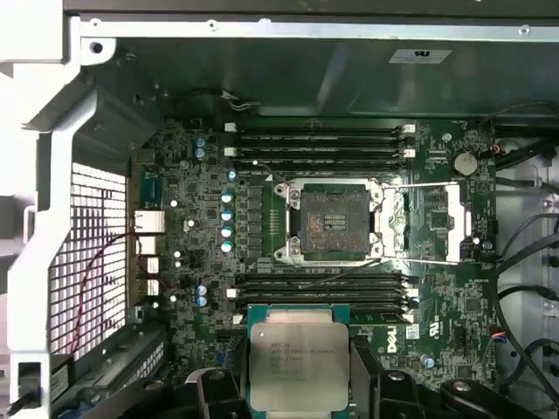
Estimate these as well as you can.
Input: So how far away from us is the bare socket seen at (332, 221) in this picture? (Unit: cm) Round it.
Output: 30
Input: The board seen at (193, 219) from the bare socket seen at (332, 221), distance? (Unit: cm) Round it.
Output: 12
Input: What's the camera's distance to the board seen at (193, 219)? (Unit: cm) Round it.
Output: 29
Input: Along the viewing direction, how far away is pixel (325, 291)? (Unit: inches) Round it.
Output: 12
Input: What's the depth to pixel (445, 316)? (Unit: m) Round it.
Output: 0.30
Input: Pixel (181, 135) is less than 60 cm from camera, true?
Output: yep
